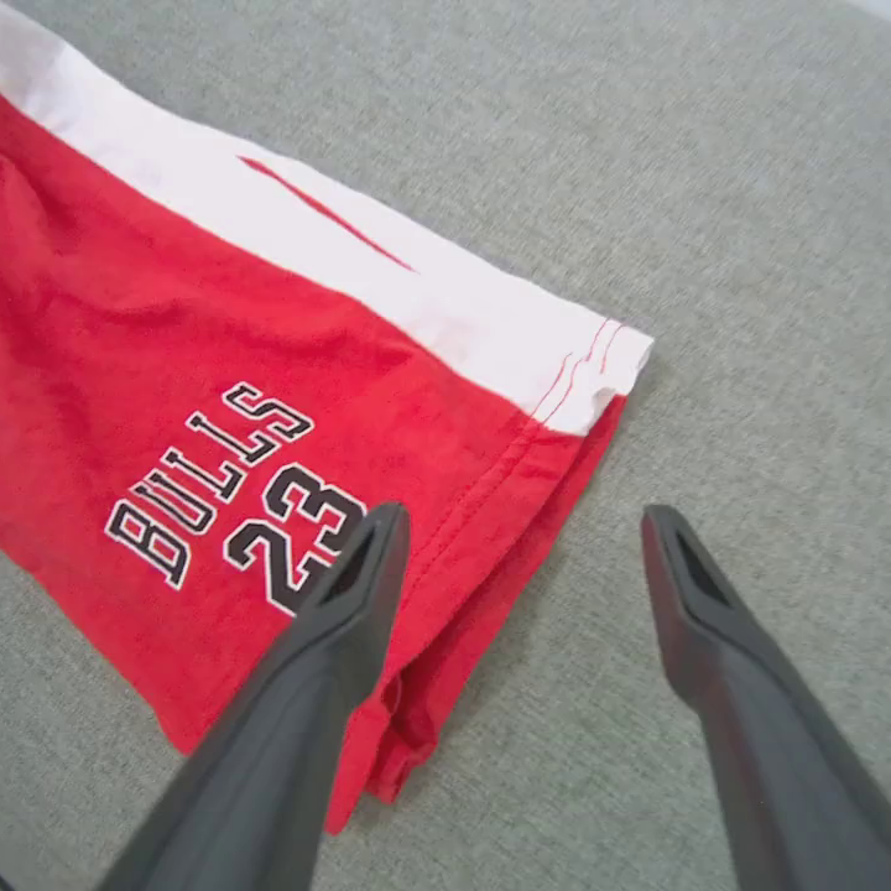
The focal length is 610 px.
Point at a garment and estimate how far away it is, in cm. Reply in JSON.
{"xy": [108, 322], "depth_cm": 18.9}
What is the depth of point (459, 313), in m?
0.192
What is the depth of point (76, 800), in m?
0.164
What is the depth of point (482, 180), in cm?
21.8
